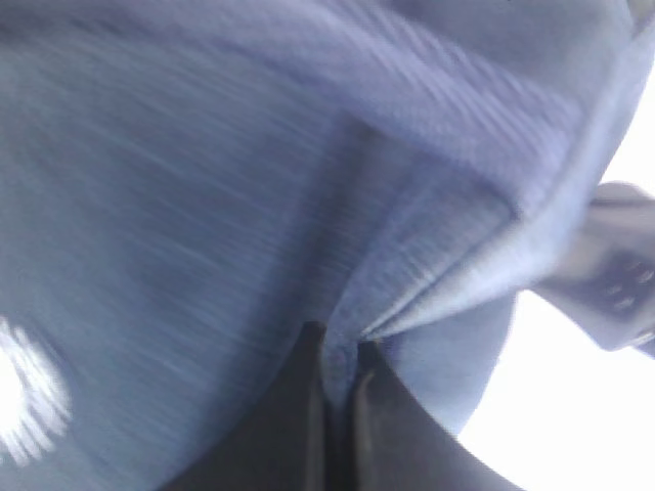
- Which is nearer in depth, pixel x=343, y=336 or pixel x=369, y=464?
= pixel x=369, y=464
- Let me know the depth of pixel x=417, y=432. Use mm. Number only.
= 75
- How much farther than pixel x=364, y=470 is pixel x=389, y=382 from the camera in mm? Number only.
= 24
- Has pixel x=451, y=470 got more than 90 mm of space between it and the camera?
= No.
- Length of the straight line joining pixel x=417, y=432 and pixel x=389, y=382 in mm? Number only.
= 15
- Estimate the distance between the camera and pixel x=303, y=391. Use mm. Number only.
= 87
